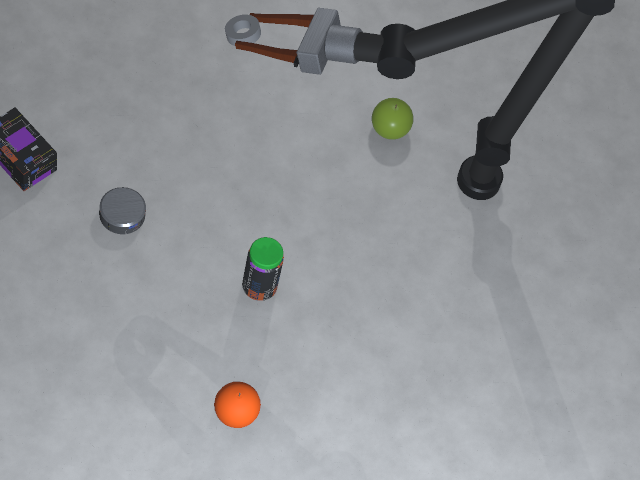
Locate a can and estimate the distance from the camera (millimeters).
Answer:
(122, 210), 3536 millimeters

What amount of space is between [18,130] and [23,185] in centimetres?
10.3

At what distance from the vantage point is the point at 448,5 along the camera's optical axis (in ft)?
12.809

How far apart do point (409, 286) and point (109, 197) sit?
0.577m

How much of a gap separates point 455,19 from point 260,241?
53.9 centimetres

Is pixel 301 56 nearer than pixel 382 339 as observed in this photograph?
Yes

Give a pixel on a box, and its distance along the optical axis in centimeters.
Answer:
(24,151), 353.9 centimeters

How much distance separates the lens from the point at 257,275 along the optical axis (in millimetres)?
3434

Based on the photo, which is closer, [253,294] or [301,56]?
[301,56]

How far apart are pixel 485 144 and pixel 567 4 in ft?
1.484

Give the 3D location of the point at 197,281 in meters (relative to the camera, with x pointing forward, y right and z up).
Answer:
(3.523, -0.224, -0.076)

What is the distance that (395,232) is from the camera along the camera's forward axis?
142.76 inches

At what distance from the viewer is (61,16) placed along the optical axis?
12.380 feet

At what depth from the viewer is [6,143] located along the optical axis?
3.542 metres

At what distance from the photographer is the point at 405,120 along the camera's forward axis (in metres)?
3.676

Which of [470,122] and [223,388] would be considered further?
[470,122]

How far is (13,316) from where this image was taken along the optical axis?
344.2 centimetres

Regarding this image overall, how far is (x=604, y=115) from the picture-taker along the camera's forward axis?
3.818m

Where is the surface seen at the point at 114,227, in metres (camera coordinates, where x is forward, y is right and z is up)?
(3.529, -0.376, 0.023)
